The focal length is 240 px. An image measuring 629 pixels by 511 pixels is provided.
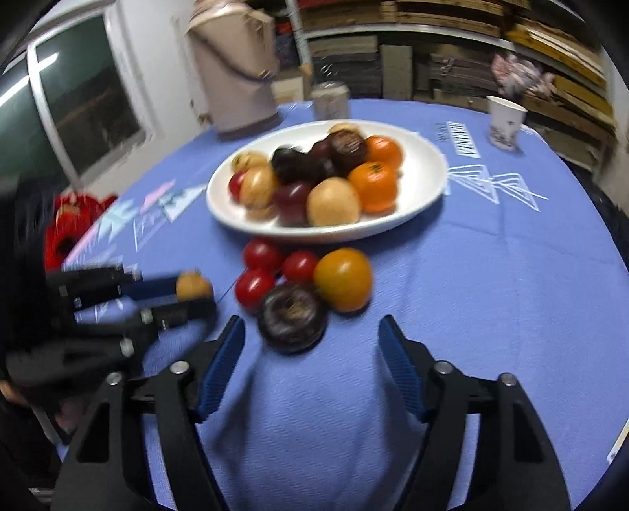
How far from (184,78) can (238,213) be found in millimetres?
1541

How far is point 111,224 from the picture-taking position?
1.095 feet

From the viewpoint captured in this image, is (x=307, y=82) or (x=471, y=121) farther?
(x=307, y=82)

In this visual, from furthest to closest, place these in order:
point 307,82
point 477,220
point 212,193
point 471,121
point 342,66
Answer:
point 307,82 > point 342,66 > point 471,121 > point 212,193 > point 477,220

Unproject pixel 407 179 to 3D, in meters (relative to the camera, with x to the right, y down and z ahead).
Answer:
(0.103, -0.084, 0.234)

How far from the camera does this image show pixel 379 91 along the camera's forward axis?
1067mm

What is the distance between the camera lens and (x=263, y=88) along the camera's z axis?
0.408 metres

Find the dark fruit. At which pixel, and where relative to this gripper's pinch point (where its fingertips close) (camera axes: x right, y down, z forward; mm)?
[293,317], offset (-11, -4, 5)

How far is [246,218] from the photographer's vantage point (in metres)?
0.224

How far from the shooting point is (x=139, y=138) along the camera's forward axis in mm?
1056

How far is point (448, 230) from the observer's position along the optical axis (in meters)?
0.185

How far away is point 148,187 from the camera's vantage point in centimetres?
40.0

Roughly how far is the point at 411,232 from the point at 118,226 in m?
0.446

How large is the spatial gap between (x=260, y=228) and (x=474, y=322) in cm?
16.0

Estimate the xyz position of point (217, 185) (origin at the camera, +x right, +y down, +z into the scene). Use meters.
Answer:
(-0.104, -0.081, 0.246)

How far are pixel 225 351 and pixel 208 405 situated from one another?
27mm

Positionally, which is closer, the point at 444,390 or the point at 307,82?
the point at 444,390

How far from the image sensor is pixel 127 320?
0.097 meters
